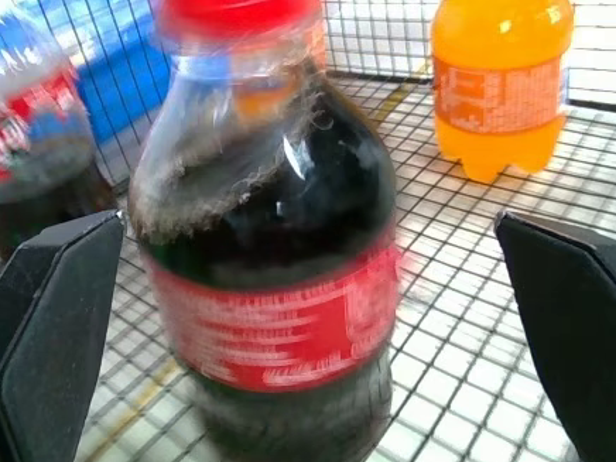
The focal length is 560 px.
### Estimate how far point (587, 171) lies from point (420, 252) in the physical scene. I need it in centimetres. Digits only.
10.6

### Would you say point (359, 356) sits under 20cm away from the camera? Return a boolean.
true

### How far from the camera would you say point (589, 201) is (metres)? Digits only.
0.283

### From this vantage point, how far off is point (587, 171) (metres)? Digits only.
0.301

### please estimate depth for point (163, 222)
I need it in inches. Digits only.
4.4

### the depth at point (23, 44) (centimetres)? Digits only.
21.5

